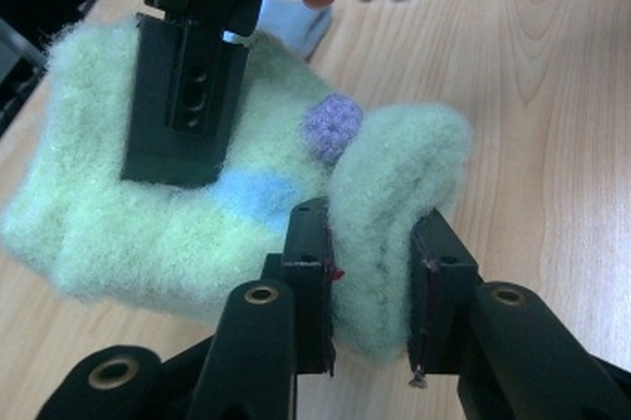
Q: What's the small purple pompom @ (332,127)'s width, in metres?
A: 0.012 m
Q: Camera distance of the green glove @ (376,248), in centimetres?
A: 8.5 cm
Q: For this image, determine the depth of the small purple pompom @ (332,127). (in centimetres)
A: 8.9 cm
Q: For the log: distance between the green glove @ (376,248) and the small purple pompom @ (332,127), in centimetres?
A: 2.9 cm
